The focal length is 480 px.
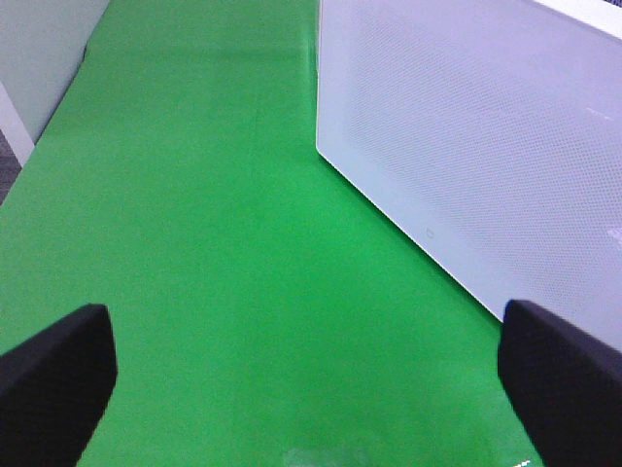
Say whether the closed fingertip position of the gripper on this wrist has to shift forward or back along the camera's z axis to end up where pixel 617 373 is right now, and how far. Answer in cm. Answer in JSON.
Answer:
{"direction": "back", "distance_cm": 3.7}

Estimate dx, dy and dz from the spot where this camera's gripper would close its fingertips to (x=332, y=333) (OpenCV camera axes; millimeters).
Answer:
(19, 65, 263)

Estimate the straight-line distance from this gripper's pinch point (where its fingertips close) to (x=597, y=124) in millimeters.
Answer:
205

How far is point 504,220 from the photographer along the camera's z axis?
0.33 m

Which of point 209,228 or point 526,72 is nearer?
point 526,72

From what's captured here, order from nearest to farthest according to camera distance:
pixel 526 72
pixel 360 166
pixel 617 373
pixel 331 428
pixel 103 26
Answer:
pixel 617 373 < pixel 526 72 < pixel 331 428 < pixel 360 166 < pixel 103 26

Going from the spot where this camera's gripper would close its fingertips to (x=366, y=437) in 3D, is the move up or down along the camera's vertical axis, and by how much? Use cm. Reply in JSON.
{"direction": "down", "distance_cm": 12.2}

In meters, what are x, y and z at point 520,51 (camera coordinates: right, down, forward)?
(0.115, -0.088, 0.265)

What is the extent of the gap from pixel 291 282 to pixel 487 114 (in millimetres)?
211

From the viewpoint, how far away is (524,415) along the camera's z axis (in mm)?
111

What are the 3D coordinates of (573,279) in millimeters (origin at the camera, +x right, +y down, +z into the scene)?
(163, 42, 299)

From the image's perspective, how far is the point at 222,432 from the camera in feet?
1.10

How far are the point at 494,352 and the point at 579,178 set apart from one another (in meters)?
0.16

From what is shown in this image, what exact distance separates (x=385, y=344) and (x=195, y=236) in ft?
0.67

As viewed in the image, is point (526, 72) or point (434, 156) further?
point (434, 156)

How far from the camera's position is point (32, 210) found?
1.611 ft

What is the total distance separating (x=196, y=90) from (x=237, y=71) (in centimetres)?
6.6

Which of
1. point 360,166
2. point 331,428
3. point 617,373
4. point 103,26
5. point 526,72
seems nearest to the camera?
point 617,373

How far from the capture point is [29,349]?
0.09m

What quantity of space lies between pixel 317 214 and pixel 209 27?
430 mm

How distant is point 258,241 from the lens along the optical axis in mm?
451

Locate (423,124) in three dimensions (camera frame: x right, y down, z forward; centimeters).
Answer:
(8.5, -6.6, 35.9)

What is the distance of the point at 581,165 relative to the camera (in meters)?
0.26

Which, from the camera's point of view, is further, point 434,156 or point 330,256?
point 330,256

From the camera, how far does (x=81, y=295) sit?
16.45 inches

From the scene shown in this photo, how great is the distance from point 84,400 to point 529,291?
30.9cm

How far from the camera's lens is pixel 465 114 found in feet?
1.05
